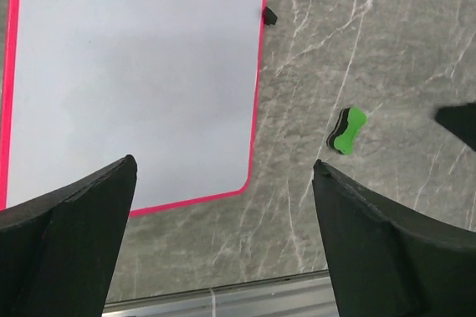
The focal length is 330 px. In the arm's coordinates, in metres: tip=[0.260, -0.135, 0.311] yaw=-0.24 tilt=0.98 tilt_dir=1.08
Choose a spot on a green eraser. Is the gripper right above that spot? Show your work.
Green eraser: pixel (352, 118)
Where the gripper would land: (155, 151)
Gap right in the image ≈ 0.296 m
Gap up in the image ≈ 0.054 m
Image right, in the arm's axes = (cos(yaw), sin(yaw)) = (cos(-0.24), sin(-0.24)) = (0.971, -0.238)
Image up, in the arm's axes = (-sin(yaw), cos(yaw)) = (0.238, 0.971)
Move = gap right · image right + gap up · image up = 0.296 · (0.971, -0.238) + 0.054 · (0.238, 0.971) = (0.300, -0.018) m
Goal = tip + move = (0.260, -0.135) + (0.300, -0.018) = (0.560, -0.153) m
Distance to move = √(0.300² + (-0.018)²) = 0.301 m
Lined up (within 0.02 m)? 0.301 ≥ 0.02, so no
